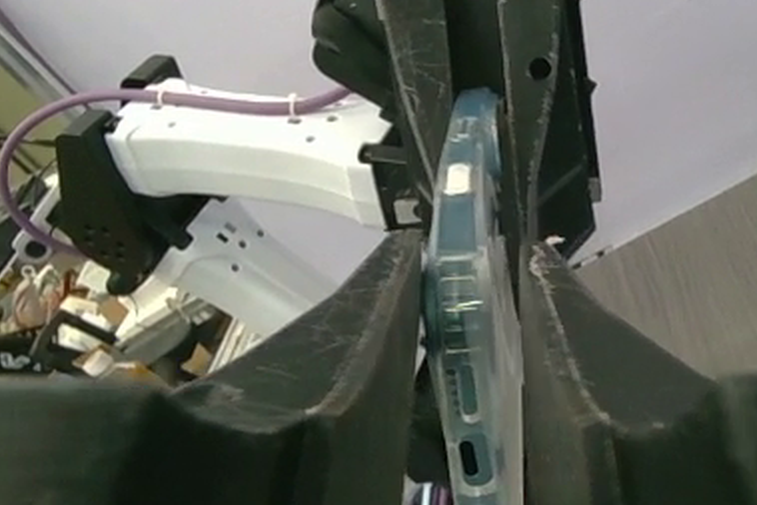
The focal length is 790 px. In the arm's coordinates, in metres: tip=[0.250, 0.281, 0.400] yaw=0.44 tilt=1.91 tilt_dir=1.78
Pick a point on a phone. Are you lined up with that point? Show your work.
Phone: at (480, 454)
Going straight down, the gripper lands at: (467, 259)
Error right in the picture ≈ -0.013 m
Error up in the picture ≈ -0.023 m
Picture right, in the arm's axes = (cos(yaw), sin(yaw)) = (cos(0.44), sin(0.44)) = (0.905, 0.426)
Picture up, in the arm's axes = (-sin(yaw), cos(yaw)) = (-0.426, 0.905)
Move = error right × picture right + error up × picture up = -0.013 × (0.905, 0.426) + (-0.023) × (-0.426, 0.905) = (-0.002, -0.026) m
Goal = tip + move = (0.250, 0.281) + (-0.002, -0.026) = (0.248, 0.255) m
Distance to move = √((-0.002)² + (-0.026)²) = 0.026 m
Lined up (within 0.02 m)? 0.026 ≥ 0.02, so no
